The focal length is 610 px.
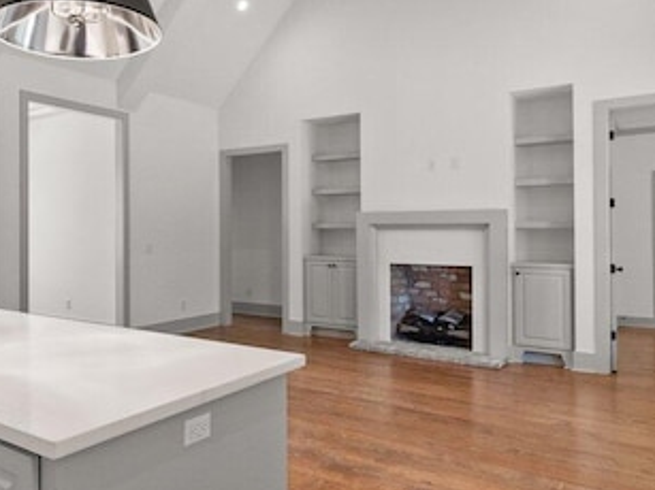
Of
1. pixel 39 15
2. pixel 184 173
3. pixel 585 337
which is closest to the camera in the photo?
pixel 39 15

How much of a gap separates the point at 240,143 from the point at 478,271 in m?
3.12

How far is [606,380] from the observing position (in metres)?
5.63

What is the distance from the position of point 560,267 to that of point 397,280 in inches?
58.2

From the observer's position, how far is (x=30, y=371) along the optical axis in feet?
5.35

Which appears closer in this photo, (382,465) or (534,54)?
(382,465)

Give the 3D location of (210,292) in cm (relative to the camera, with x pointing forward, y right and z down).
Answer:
(761, -150, 60)

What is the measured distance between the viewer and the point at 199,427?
61.7 inches

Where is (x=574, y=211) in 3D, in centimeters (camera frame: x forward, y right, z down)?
(590, 204, -30)

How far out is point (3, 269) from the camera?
194 inches

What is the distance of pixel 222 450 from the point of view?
1.66m

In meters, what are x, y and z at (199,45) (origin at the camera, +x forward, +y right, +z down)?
(6.46, -1.40, -2.16)

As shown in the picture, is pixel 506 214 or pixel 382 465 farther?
pixel 506 214

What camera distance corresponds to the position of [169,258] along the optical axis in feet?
22.9

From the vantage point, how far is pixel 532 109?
6.50 meters

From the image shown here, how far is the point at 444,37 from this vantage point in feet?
20.8

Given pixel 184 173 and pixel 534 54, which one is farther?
pixel 184 173

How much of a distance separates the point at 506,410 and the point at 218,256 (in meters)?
4.11

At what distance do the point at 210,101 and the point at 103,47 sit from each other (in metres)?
5.50

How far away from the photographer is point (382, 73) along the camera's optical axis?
21.7 feet

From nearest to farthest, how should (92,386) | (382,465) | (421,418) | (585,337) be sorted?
(92,386) → (382,465) → (421,418) → (585,337)

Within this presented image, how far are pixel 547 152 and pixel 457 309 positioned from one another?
1731mm

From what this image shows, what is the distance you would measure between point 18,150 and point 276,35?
3420 mm
